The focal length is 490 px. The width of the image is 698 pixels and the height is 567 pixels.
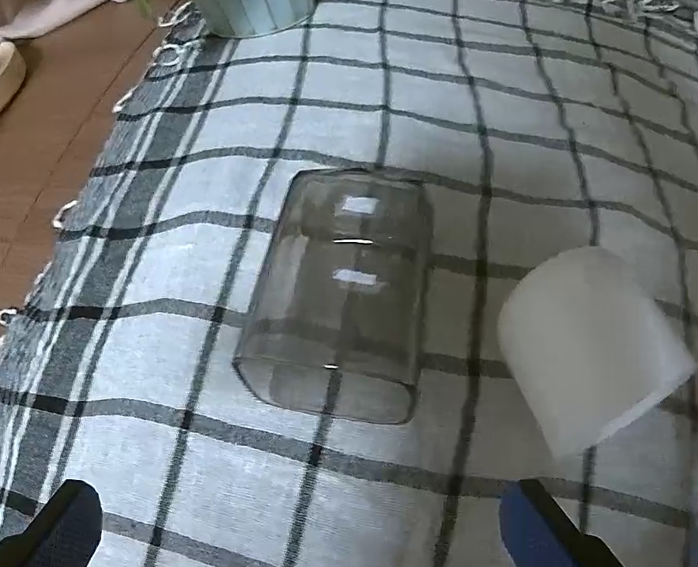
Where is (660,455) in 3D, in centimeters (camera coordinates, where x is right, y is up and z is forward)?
(14.8, -7.3, 18.2)

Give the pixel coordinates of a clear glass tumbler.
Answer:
(342, 300)

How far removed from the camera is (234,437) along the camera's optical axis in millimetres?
198

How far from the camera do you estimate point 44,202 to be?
0.951ft

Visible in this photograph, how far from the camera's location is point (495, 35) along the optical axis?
0.35m

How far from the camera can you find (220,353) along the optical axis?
8.62 inches

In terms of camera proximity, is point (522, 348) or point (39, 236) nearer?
point (522, 348)

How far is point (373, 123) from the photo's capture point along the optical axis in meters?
0.29

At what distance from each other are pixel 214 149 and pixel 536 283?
0.21 metres

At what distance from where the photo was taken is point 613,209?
0.25 m

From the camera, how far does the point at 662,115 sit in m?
0.30

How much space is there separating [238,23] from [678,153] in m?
0.35

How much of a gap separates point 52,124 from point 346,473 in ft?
1.19

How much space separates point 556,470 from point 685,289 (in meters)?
0.13

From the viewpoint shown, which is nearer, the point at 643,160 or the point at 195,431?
the point at 195,431

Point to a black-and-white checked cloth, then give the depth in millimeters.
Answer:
[465,141], 282 millimeters

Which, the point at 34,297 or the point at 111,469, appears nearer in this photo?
the point at 111,469

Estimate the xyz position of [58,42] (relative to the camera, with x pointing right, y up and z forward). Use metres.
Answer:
(-0.317, 0.289, 0.432)

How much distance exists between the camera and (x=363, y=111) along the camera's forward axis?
0.981 feet
